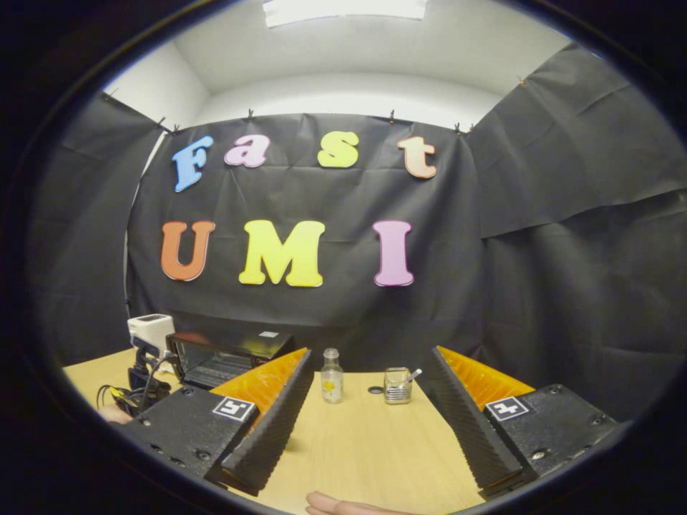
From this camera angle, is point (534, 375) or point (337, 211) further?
point (337, 211)

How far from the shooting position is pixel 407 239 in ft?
3.052

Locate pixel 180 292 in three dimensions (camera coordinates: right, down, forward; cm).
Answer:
(-76.0, 17.3, 85.6)

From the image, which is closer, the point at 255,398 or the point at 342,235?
the point at 255,398

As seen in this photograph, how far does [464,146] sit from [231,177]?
1.227 meters

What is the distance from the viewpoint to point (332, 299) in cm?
89.9

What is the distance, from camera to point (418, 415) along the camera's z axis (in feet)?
1.476

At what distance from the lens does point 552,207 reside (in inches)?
19.28

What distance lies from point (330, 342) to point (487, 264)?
76.3 centimetres

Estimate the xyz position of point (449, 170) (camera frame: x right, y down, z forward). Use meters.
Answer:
(0.507, -0.489, 0.964)

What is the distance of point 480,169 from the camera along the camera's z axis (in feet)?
2.991

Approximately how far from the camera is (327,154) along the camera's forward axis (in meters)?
0.993

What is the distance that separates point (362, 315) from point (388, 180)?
2.196 feet

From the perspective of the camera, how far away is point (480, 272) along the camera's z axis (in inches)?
34.69

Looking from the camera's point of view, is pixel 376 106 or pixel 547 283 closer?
pixel 547 283

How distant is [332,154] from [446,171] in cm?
55.4

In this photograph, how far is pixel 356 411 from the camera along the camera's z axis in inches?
19.56

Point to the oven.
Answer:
(225, 353)
